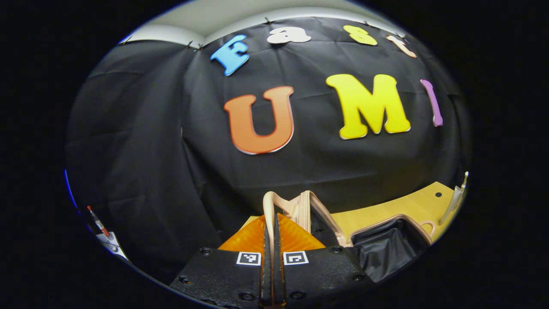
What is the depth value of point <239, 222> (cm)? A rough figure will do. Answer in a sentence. In camera coordinates, point <239, 222> has a depth of 62 centimeters.
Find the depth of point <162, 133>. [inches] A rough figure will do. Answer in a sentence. Relative to the camera, point <162, 133> sits at a depth of 20 inches.
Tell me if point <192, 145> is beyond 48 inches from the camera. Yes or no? No.
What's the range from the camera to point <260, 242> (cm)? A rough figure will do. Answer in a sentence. Point <260, 242> lies at roughly 9 centimeters from the camera.
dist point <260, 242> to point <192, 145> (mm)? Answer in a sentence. The 3D distance between point <260, 242> and point <192, 145> comes to 662 millimeters.
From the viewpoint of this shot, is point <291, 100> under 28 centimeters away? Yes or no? No.
